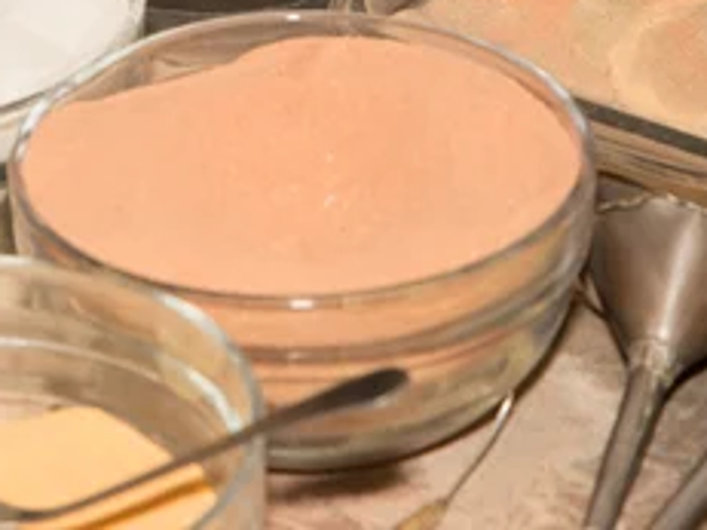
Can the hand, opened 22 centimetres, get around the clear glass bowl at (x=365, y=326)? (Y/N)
Y
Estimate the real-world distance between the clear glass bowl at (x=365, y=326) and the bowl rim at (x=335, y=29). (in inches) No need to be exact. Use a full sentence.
In the real scene, the clear glass bowl at (x=365, y=326) and the bowl rim at (x=335, y=29) are separated by 5 inches, point to point.
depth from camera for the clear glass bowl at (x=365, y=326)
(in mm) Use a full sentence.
From the lens, the clear glass bowl at (x=365, y=326) is about 999 millimetres away.
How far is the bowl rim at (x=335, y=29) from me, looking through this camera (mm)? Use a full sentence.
The estimated depth of the bowl rim at (x=335, y=29) from the camera is 1105 millimetres.
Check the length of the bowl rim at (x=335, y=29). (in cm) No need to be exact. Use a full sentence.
At full length, the bowl rim at (x=335, y=29) measures close to 14 centimetres.
